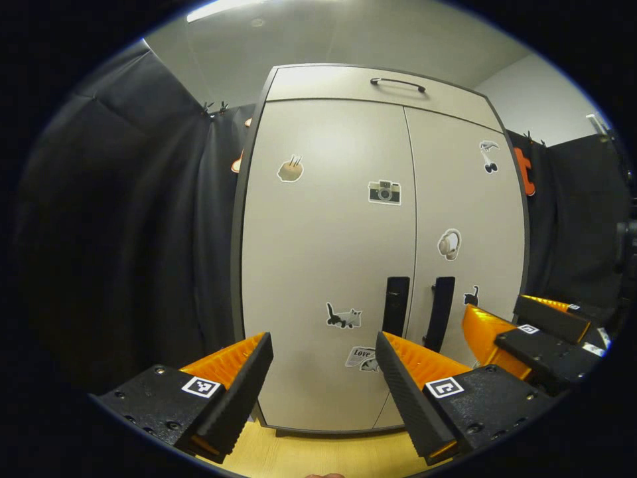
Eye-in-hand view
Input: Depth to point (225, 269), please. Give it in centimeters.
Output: Roughly 69.2 cm.
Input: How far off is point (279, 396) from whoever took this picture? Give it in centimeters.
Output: It's 27.2 cm away.
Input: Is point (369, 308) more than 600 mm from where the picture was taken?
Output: No.
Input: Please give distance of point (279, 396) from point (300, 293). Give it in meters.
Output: Roughly 0.236 m in a straight line.
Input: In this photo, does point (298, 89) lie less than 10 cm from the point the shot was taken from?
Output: No.
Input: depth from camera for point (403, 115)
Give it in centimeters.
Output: It's 27.7 cm away.
